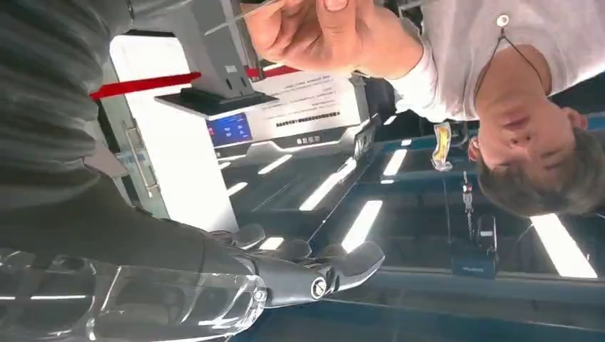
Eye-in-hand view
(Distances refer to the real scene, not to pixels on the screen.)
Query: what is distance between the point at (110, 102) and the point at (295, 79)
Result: About 16.6 ft.
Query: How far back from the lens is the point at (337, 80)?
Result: About 24.6 ft.
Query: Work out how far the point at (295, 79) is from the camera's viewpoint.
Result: About 25.3 ft.
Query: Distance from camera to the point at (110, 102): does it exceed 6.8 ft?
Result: Yes.
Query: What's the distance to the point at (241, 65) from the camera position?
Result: About 4.6 ft.
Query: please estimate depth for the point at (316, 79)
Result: About 24.9 ft.
